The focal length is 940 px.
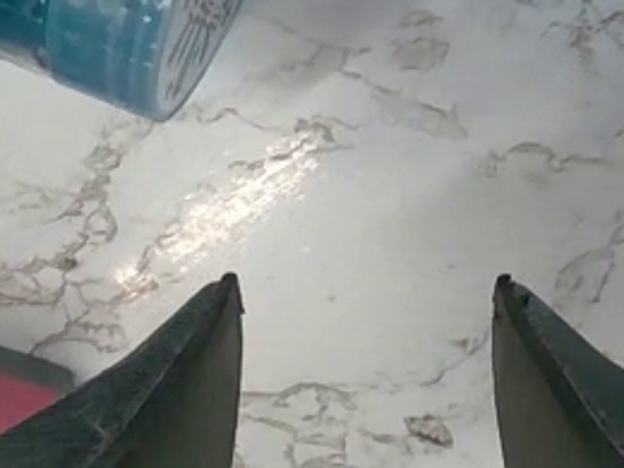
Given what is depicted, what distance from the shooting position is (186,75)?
16.8cm

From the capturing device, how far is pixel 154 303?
22.9 centimetres

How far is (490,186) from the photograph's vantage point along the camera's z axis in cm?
20.4

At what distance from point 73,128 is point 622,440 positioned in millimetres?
159

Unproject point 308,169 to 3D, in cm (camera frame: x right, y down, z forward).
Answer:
(-0.1, -1.5, 20.9)

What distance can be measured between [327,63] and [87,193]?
6.5 centimetres

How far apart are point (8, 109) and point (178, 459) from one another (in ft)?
0.443

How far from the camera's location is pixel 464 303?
0.708ft

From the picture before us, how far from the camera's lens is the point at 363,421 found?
23.3cm

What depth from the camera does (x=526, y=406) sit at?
11.4 cm

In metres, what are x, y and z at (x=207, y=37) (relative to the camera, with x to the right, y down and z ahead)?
(-0.019, -0.036, 0.173)

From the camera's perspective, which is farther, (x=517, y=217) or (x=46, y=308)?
(x=46, y=308)

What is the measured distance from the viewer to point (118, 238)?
0.224 m

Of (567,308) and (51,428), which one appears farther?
(567,308)

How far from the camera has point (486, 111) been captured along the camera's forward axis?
0.197 m

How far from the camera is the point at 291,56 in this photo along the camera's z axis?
19.9 centimetres

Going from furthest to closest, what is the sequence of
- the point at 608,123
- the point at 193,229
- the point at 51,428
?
the point at 193,229
the point at 608,123
the point at 51,428

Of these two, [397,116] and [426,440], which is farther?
[426,440]

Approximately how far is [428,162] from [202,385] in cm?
10.2

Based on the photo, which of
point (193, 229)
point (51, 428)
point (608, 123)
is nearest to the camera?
point (51, 428)

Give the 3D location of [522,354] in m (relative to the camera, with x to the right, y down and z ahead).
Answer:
(0.026, 0.015, 0.117)

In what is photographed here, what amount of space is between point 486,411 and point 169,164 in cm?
9.5

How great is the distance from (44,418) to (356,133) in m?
0.120
